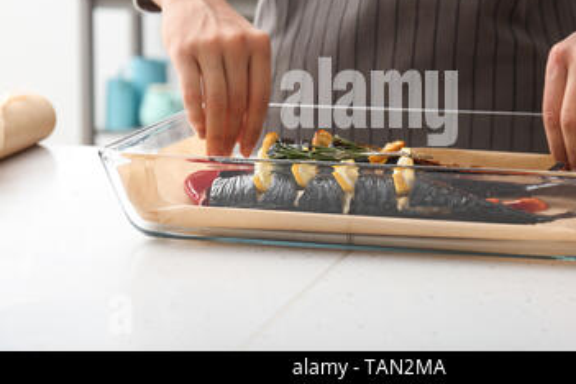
<question>What depth does the camera see the rosemary sprig near x=322, y=151 at?</question>
<answer>Somewhere near 94.6 cm.</answer>
<question>If I'm looking through this camera, how far away is the spot at pixel x=161, y=141?</question>
<answer>It's about 99.2 cm away.</answer>
<question>What is the distance between the glass baking dish near x=381, y=192 and the rosemary sprig near x=322, y=151, measured point to point?</question>
<answer>8.5 cm</answer>
<question>What's the depth to the glass baking dish near x=381, y=192?</question>
<answer>It's roughly 87.8 cm from the lens.</answer>
<question>please estimate depth for the spot at pixel x=268, y=212</question>
<answer>It's roughly 90.1 cm from the lens.</answer>
